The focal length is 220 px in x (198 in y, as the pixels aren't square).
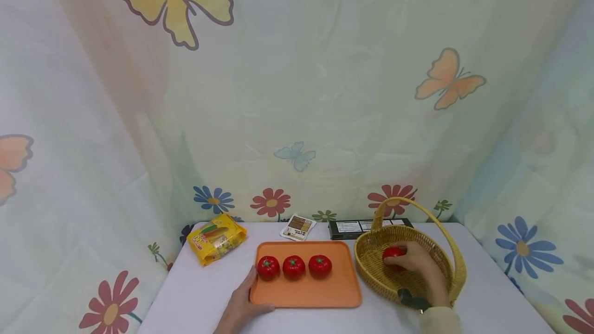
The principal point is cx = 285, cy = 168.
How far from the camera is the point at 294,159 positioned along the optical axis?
27.04 inches

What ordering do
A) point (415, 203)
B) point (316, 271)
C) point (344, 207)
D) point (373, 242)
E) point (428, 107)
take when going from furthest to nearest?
1. point (344, 207)
2. point (373, 242)
3. point (316, 271)
4. point (428, 107)
5. point (415, 203)

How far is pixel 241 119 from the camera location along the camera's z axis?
0.598m

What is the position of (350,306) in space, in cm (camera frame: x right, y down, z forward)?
(17.4, 41.0, 58.8)

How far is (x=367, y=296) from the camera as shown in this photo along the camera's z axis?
59.8 centimetres

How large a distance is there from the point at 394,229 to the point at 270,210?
432 mm

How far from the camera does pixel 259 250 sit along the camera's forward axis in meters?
0.745

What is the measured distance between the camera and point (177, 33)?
44.5 centimetres

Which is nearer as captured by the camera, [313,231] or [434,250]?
[434,250]

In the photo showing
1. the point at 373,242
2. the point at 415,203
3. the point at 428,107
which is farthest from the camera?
the point at 373,242

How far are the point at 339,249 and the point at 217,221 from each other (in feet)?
1.443

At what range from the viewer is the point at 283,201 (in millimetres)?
825

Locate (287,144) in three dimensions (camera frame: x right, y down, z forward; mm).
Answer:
(6, -75, 646)

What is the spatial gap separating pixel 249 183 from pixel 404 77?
0.549 m

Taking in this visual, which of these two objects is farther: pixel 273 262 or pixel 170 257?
pixel 170 257

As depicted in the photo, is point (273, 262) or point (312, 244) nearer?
point (273, 262)

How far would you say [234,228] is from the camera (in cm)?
77.5

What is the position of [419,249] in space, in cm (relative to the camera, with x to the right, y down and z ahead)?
(32.8, 22.2, 53.6)

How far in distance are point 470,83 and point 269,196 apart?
66.7 centimetres

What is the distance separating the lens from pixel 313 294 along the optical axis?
1.998 feet

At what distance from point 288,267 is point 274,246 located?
0.414 ft

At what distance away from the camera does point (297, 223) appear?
2.746 feet

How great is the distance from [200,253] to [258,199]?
10.51 inches
